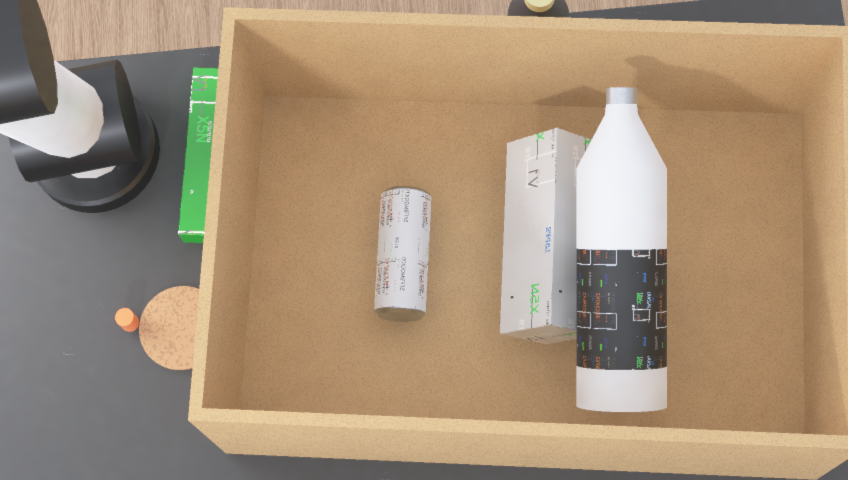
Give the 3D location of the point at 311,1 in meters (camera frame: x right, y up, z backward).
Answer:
(-0.178, 0.378, -2.638)

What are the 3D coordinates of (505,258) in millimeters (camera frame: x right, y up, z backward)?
(83, -19, -1701)

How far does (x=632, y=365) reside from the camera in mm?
1587

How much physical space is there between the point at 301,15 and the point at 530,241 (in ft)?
1.058

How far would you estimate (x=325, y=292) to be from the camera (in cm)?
174.8

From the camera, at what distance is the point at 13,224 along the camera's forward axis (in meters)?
1.785

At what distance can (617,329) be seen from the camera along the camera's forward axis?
1.587 m

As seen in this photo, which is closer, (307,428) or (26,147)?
(307,428)

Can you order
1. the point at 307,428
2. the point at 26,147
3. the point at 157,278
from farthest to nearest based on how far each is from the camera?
the point at 157,278
the point at 26,147
the point at 307,428

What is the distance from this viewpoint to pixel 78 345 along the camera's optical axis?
1.747 m

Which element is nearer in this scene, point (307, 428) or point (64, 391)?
point (307, 428)

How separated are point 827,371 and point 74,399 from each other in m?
0.763

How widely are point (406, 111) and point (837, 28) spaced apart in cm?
47.1

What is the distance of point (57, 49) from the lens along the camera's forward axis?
8.645 feet

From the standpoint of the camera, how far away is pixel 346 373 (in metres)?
1.725

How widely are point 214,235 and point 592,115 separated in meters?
0.465

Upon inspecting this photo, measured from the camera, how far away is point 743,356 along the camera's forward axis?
171.2 cm
